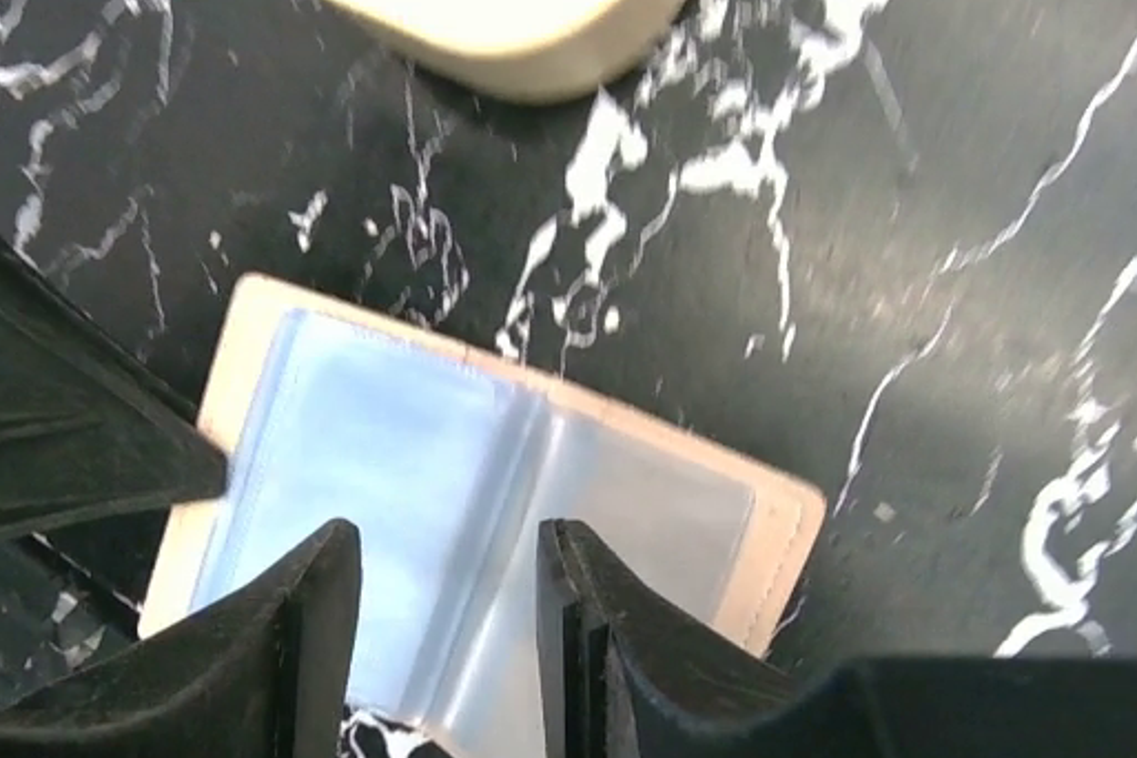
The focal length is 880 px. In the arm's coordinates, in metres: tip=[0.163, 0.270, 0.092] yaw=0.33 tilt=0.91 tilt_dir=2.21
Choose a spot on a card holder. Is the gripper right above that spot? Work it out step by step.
Card holder: pixel (652, 515)
Spot straight below the gripper: (562, 495)
Gap right in the image ≈ 0.023 m
Gap up in the image ≈ -0.004 m
Image right, in the arm's axes = (cos(yaw), sin(yaw)) = (cos(0.33), sin(0.33)) = (0.946, 0.324)
Image up, in the arm's axes = (-sin(yaw), cos(yaw)) = (-0.324, 0.946)
Move = gap right × image right + gap up × image up = 0.023 × (0.946, 0.324) + (-0.004) × (-0.324, 0.946) = (0.023, 0.004) m
Goal = tip + move = (0.163, 0.270) + (0.023, 0.004) = (0.186, 0.274) m
Length of the move = √(0.023² + 0.004²) = 0.023 m
Lined up (within 0.02 m)? 0.023 ≥ 0.02, so no
